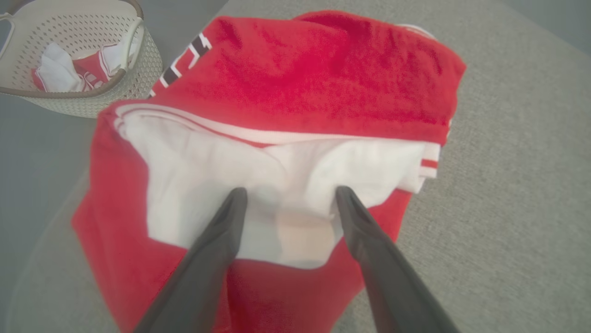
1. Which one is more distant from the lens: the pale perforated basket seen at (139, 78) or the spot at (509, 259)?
the pale perforated basket seen at (139, 78)
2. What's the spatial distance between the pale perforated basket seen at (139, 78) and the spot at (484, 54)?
274 mm
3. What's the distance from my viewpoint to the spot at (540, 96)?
169 mm
